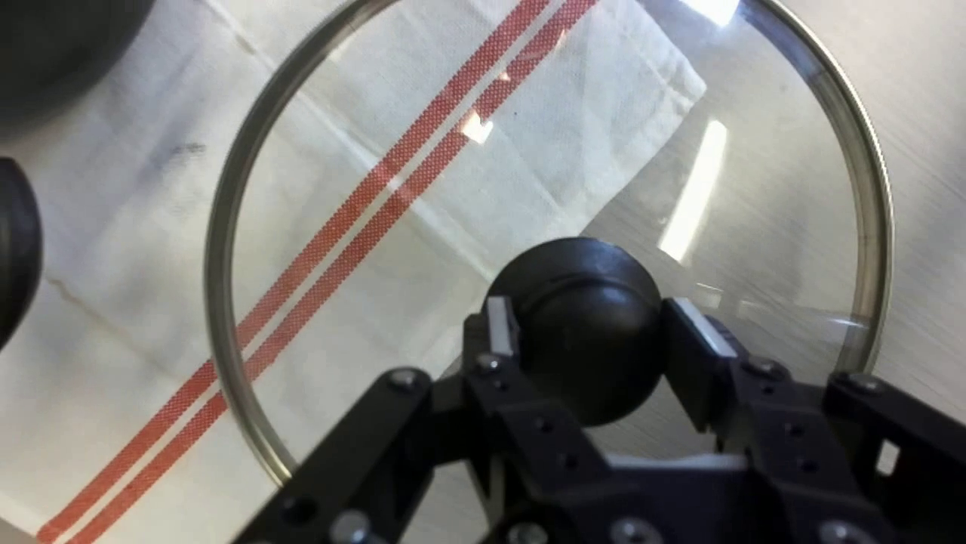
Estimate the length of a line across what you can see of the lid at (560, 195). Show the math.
Physical span ≈ 24.2 cm
Edges: (206, 262), (874, 137)
Apparent span = √((874 − 206)² + (262 − 137)²) = 680 px
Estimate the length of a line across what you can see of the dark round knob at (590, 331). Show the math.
Physical span ≈ 5.5 cm
Edges: (549, 242), (629, 412)
Apparent span = √((629 − 549)² + (412 − 242)²) = 188 px
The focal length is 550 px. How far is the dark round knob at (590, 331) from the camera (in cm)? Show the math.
Depth = focal length × physical span ÷ apparent span = 550 × 5.5 ÷ 188 = 16.1 cm
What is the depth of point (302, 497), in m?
0.086
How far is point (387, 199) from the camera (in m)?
0.265
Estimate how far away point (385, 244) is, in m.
0.270
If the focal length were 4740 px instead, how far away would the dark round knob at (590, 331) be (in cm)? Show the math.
Depth = focal length × physical span ÷ apparent span = 4740 × 5.5 ÷ 188 = 138.7 cm
